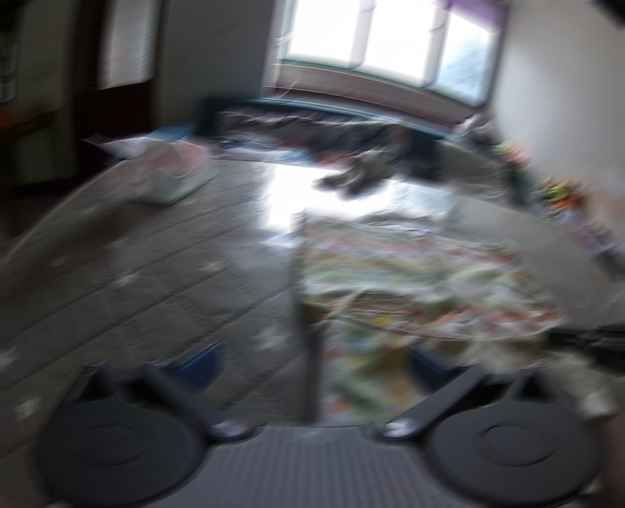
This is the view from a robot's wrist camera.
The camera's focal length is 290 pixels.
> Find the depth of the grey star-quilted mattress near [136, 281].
22.5cm.
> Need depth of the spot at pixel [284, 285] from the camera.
25.4cm.
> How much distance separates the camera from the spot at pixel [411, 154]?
171.9cm.
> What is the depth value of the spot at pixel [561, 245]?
49.8cm.
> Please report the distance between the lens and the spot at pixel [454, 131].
196.9cm.
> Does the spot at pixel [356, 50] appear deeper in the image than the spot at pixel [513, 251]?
Yep.
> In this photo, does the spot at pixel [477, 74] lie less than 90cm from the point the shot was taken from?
Nope.
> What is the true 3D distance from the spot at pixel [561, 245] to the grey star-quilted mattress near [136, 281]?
79.4cm.
